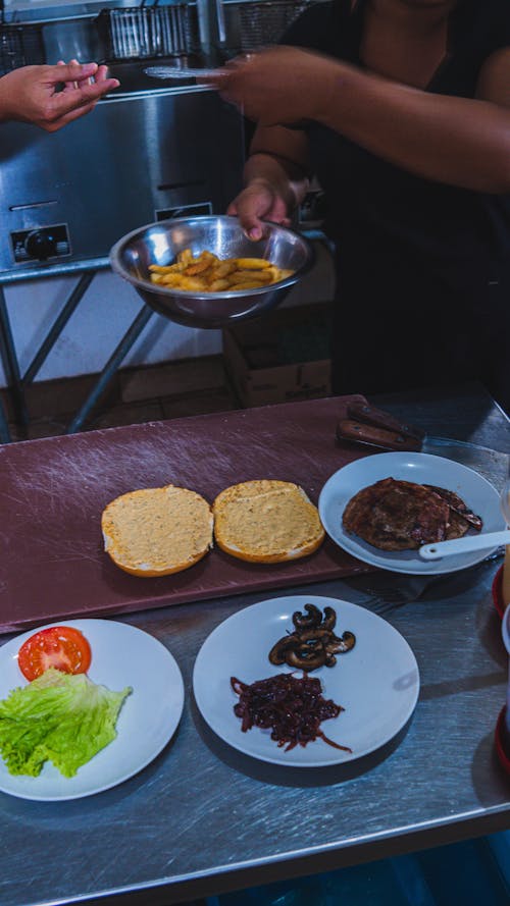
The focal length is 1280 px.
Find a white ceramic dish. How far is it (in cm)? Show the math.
Pixel: (346, 683)
Endpoints: (195, 671), (417, 691)
Size in the image = sqrt((417 - 195)^2 + (691 - 671)^2) = 223 px
Real size ≈ 23.5 cm
Distance = focal length * real size / size in the image = 1280 * 23.5 / 223 = 134.9 cm
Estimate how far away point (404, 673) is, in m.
1.34
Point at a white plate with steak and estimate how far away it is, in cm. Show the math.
Pixel: (408, 510)
Endpoints: (320, 508), (502, 516)
Size in the image = sqrt((502 - 320)^2 + (516 - 508)^2) = 182 px
Real size ≈ 21.6 cm
Distance = focal length * real size / size in the image = 1280 * 21.6 / 182 = 151.9 cm
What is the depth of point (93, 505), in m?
1.59
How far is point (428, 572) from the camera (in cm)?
144.1
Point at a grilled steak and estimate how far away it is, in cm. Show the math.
Pixel: (405, 515)
Endpoints: (344, 514), (480, 520)
Size in the image = sqrt((480 - 344)^2 + (520 - 514)^2) = 136 px
Real size ≈ 16.1 cm
Distance = focal length * real size / size in the image = 1280 * 16.1 / 136 = 151.5 cm
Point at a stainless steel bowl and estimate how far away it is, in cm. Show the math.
Pixel: (222, 247)
Endpoints: (112, 265), (308, 267)
Size in the image = sqrt((308 - 112)^2 + (267 - 265)^2) = 196 px
Real size ≈ 27.1 cm
Distance = focal length * real size / size in the image = 1280 * 27.1 / 196 = 177.0 cm
